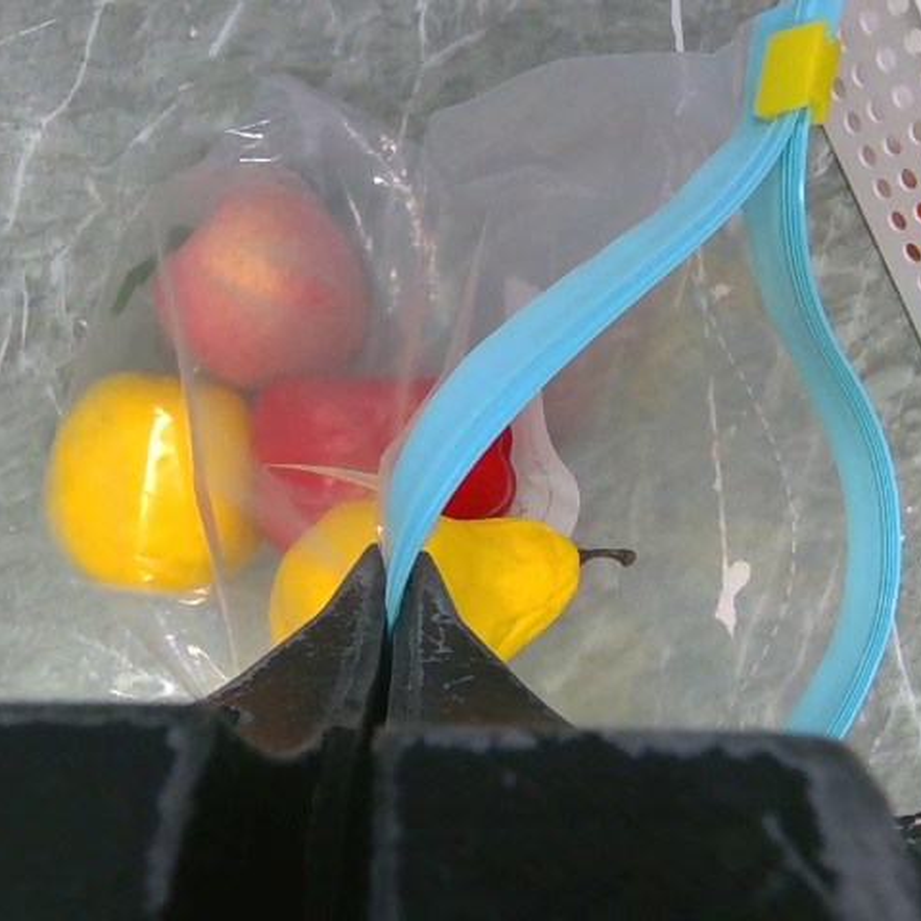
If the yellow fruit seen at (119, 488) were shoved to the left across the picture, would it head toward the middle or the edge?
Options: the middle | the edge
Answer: the edge
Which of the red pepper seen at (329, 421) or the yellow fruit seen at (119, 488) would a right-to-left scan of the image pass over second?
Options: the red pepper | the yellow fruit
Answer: the yellow fruit
